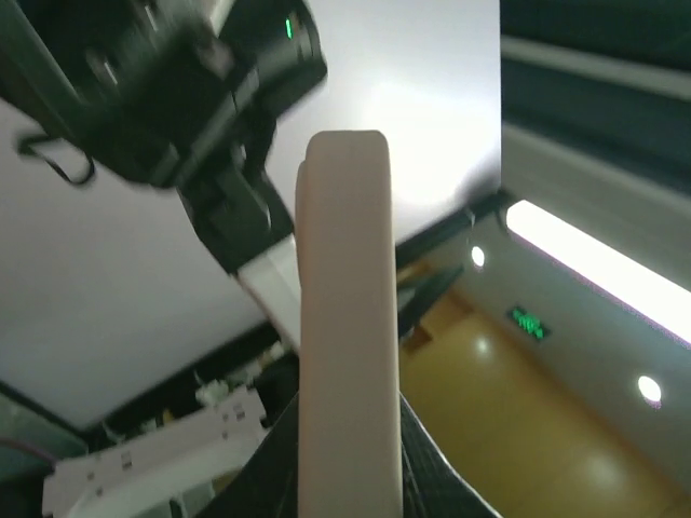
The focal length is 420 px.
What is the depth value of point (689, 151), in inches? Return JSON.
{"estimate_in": 81.9}
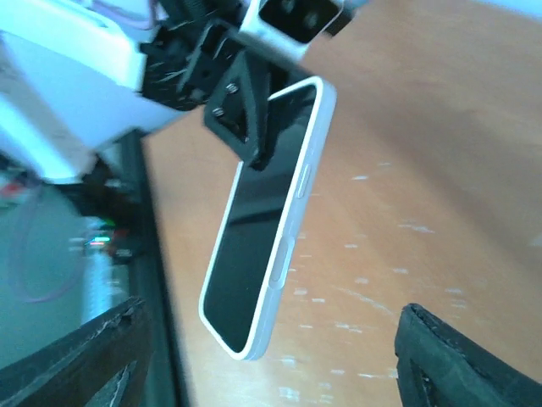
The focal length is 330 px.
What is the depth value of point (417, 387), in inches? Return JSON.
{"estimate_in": 3.2}
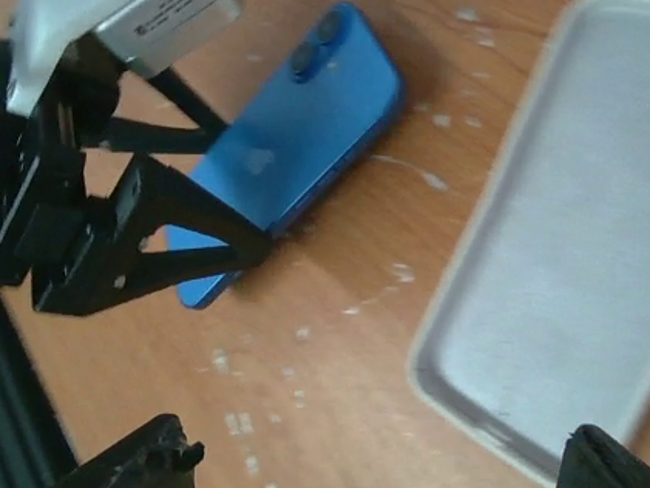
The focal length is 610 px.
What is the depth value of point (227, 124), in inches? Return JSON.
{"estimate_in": 11.6}
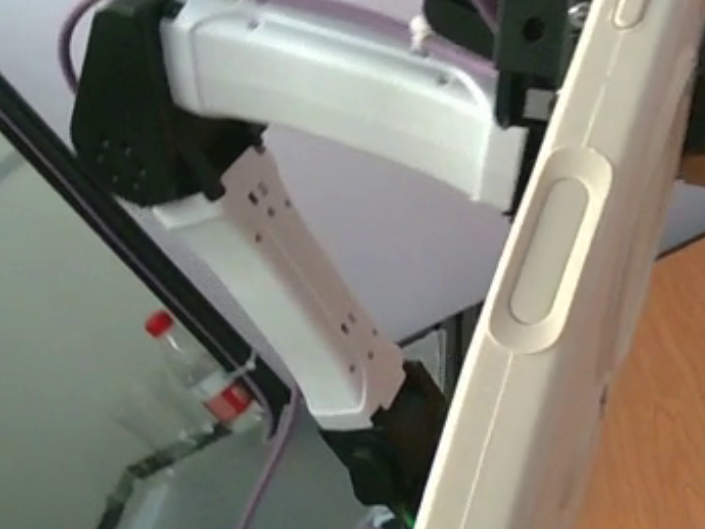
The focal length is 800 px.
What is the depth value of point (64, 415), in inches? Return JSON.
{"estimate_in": 46.4}
